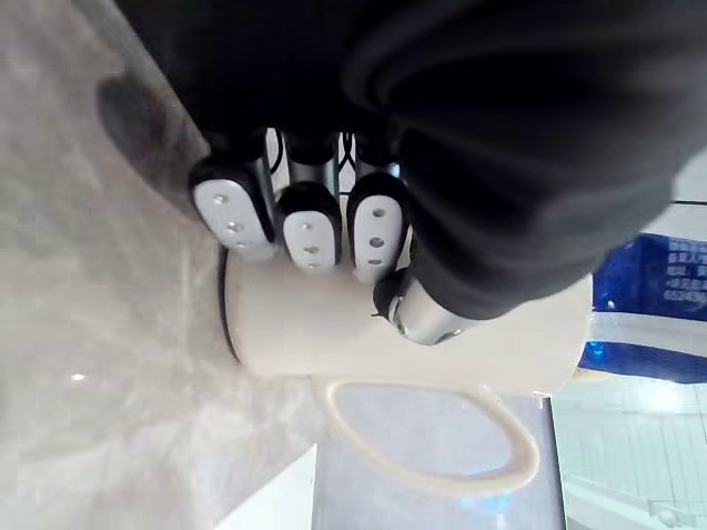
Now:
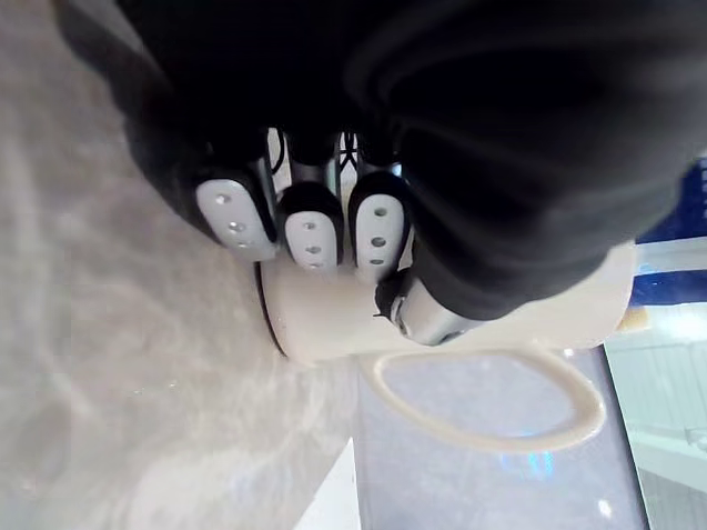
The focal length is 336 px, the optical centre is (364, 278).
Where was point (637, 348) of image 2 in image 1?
[583, 404]
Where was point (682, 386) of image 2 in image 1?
[617, 445]
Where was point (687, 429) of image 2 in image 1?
[617, 485]
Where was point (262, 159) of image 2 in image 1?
on the gripper
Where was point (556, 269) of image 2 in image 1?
on the gripper
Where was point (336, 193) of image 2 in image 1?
on the gripper
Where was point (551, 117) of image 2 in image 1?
on the gripper
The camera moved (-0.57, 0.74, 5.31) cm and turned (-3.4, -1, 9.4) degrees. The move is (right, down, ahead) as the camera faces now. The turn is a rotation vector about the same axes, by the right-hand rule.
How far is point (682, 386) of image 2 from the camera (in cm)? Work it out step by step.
Match in image 1: (617, 445)
Lens distortion: small
With the camera's turn undone = (617, 445) rotated by (3.4, 1, -9.4) degrees = (642, 380)
Disparity in x = 642 - 682 = -40 px
Pixels from centre = 642 - 364 = 278 px
Depth = (focal length * move right - pixels from centre * move ahead) / disparity = (336 * (-0.57) - 278 * 5.31) / (-40) = (-191.52 - 1476.18) / (-40) = -1667.7 / (-40) = 41.7 cm
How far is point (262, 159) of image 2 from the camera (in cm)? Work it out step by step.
Match in image 1: it moves with the camera, so can't triangulate
Depth by eye: about 9.3 cm
